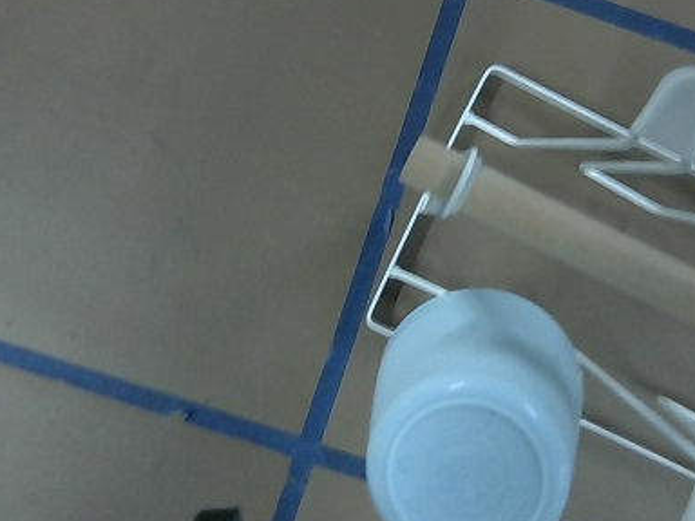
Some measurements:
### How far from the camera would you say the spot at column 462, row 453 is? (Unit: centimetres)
~21.4 cm

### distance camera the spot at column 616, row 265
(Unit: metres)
~0.215 m

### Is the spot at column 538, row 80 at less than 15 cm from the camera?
no

